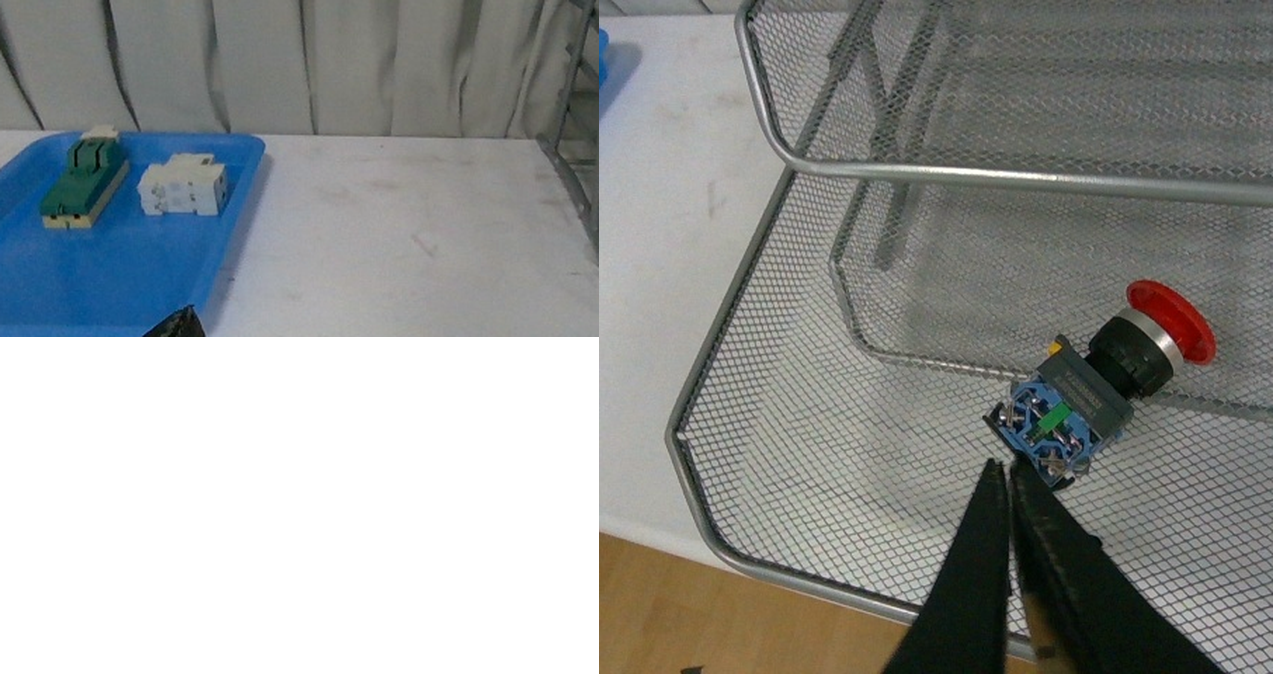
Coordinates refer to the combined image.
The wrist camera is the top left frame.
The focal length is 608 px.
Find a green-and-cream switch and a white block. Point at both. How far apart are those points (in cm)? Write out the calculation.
Green-and-cream switch: at (85, 181), depth ≈ 60.0 cm
White block: at (184, 187), depth ≈ 57.9 cm
Gap across the image ≈ 10.6 cm
Depth gap = 60.0 − 57.9 = 2.1 cm
Distance = √(gap across the image² + depth gap²) = √(10.6² + 2.1²) = 10.8 cm
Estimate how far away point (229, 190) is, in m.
0.627
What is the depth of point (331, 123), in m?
0.743
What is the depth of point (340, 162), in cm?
69.7
